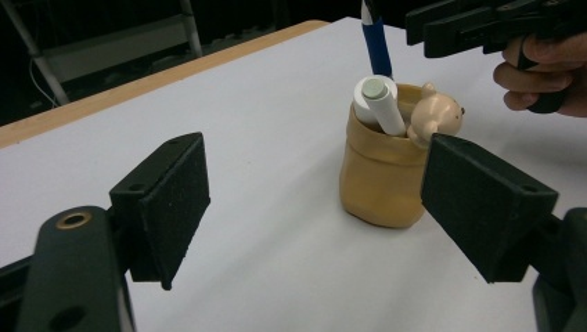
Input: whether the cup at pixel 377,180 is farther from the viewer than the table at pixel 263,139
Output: no
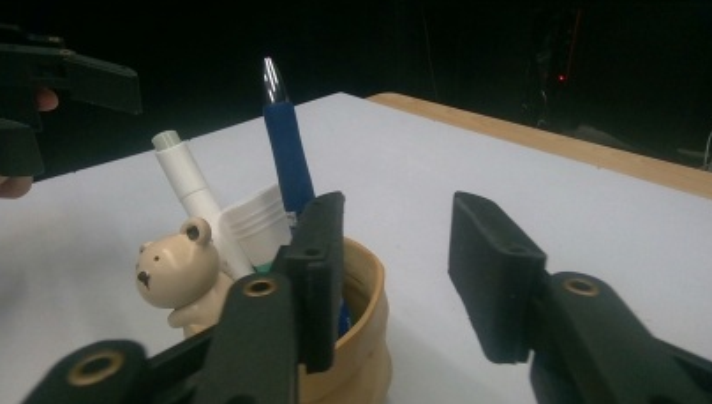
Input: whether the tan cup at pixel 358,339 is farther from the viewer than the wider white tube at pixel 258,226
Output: no
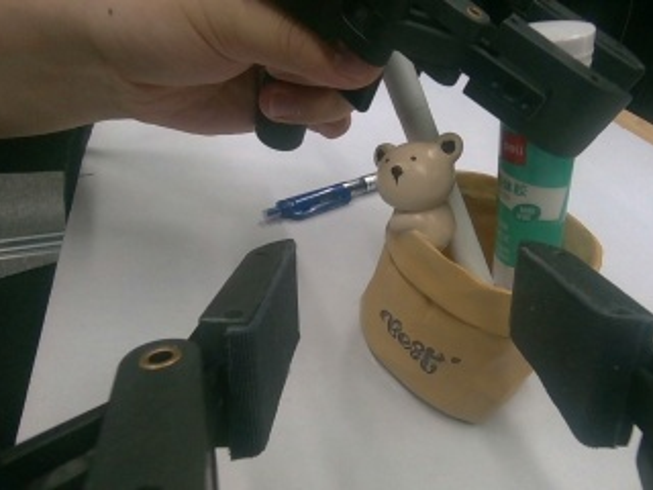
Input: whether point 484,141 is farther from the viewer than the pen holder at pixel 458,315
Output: yes
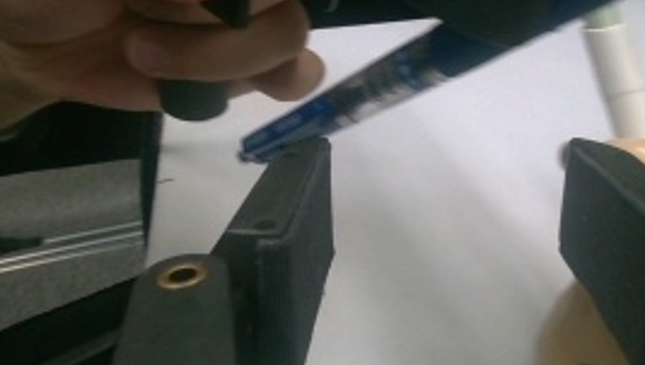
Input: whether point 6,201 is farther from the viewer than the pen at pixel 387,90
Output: yes
